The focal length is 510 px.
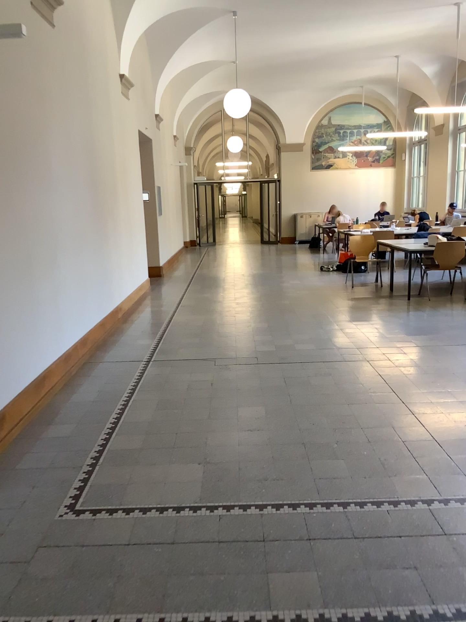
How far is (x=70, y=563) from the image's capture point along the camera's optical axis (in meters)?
2.15

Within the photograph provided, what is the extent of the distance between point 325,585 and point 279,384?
2.23m

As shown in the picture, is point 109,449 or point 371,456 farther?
point 109,449

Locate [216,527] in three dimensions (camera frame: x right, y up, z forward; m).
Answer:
(-0.07, -1.02, 2.36)

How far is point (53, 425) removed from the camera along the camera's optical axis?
3506mm

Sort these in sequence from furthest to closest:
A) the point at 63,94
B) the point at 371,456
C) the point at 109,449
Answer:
1. the point at 63,94
2. the point at 109,449
3. the point at 371,456

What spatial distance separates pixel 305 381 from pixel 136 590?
2.46 m

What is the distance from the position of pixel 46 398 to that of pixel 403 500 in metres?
2.65

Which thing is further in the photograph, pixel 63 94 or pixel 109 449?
pixel 63 94

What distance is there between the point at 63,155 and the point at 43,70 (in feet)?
2.38

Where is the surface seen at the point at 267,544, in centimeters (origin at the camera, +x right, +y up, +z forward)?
(15, -104, 223)

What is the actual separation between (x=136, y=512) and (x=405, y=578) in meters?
1.24

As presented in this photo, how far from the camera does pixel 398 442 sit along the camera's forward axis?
123 inches

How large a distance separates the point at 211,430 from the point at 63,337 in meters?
1.78

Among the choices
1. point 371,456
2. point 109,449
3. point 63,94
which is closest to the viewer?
point 371,456

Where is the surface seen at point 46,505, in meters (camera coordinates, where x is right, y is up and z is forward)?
(-0.93, -1.01, 2.58)

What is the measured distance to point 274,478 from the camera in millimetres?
2760

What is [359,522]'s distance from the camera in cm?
236

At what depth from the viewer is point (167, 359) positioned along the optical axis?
16.1 feet

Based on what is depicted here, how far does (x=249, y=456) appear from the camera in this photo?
3.00 meters

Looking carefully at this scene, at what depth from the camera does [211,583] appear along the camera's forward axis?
79.5 inches

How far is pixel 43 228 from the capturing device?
13.3 feet
